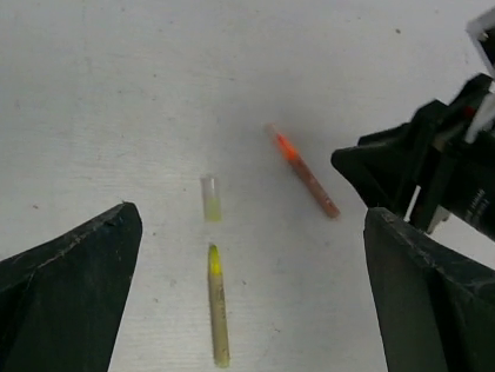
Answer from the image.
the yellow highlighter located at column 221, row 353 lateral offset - Left 3.4 cm
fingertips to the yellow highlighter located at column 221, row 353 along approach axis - 4.6 cm
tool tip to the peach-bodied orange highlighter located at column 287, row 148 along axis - 21.7 cm
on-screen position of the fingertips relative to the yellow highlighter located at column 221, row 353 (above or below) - Above
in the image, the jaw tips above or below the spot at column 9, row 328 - Above
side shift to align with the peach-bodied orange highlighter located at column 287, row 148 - Right 2.4 cm
